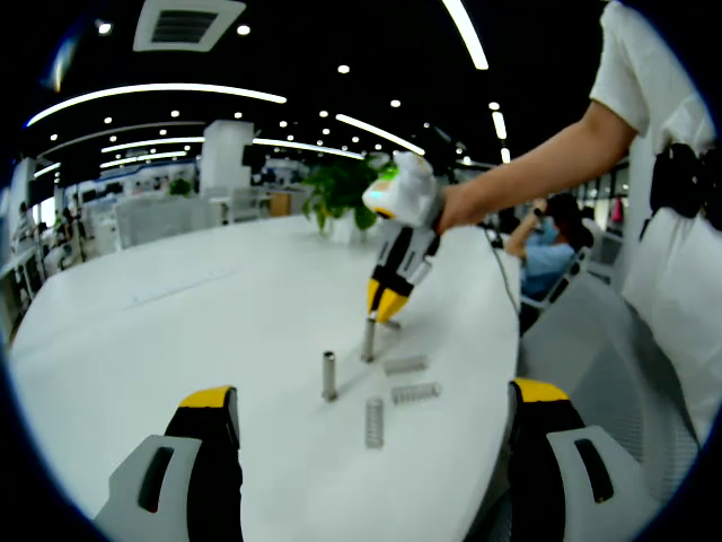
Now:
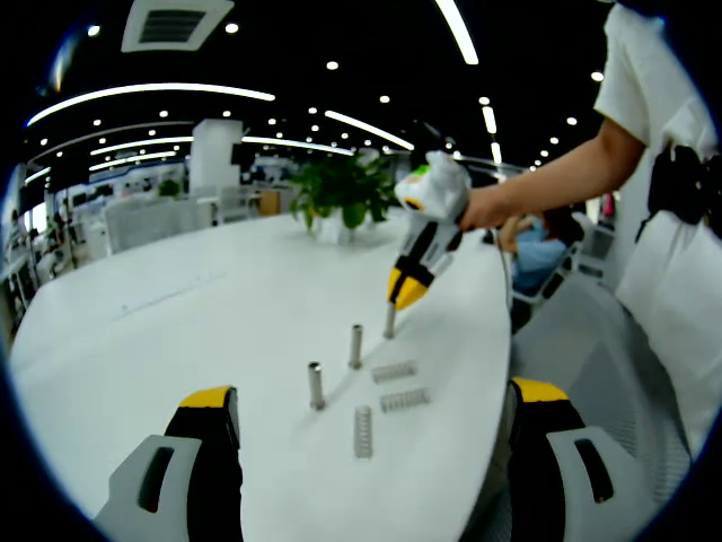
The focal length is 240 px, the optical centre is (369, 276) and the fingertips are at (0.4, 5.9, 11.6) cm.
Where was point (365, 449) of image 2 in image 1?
[375, 440]
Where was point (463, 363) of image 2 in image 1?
[471, 360]
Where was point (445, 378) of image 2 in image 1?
[454, 374]
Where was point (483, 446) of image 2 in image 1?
[490, 440]
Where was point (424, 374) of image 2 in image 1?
[434, 369]
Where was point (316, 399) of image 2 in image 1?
[328, 389]
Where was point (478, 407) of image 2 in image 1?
[486, 402]
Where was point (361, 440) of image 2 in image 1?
[371, 431]
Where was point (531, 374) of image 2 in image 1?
[537, 374]
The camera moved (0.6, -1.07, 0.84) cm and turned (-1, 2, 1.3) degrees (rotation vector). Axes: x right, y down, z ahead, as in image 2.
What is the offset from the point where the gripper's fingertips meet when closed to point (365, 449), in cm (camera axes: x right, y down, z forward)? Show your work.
Match in image 1: (375, 440)
Lens distortion: too large to triangulate
Estimated depth ~ 17.3 cm
Right of the camera ~ -0.4 cm
Down from the camera ~ 15.4 cm
Offset = (right, down, depth) - fingertips = (-0.4, 15.4, 17.3) - (0.4, 5.9, 11.6) = (-0.8, 9.5, 5.7) cm
Is that point where the fingertips would close? no
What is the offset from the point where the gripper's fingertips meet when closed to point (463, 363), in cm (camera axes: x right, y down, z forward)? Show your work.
Match in image 1: (471, 360)
Lens distortion: large, but it has little effect on this depth
Corrected for the turn = (471, 360) rotated by (1, -2, -1.3) degrees = (462, 352)
Disparity in y = 352 - 363 = -11 px
Pixels from centre = 352 - 276 = 76 px
Depth = (focal length * move down - pixels from centre * move ahead) / disparity = (240 * (-1.07) - 76 * 0.84) / (-11) = (-256.8 - 63.84) / (-11) = -320.64 / (-11) = 29.1 cm
Right of the camera ~ 12.6 cm
Down from the camera ~ 11.7 cm
Offset = (right, down, depth) - fingertips = (12.6, 11.7, 29.1) - (0.4, 5.9, 11.6) = (12.2, 5.8, 17.5) cm
Is that point where the fingertips would close? no
